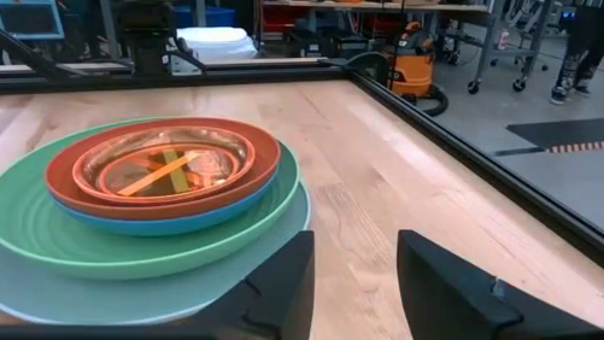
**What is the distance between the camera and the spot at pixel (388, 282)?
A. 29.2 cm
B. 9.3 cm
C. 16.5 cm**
A.

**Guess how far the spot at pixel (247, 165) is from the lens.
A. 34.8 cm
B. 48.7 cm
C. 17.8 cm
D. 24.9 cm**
A.

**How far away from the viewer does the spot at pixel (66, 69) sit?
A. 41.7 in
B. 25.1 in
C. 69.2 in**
B.

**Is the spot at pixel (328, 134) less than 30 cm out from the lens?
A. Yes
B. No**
B.

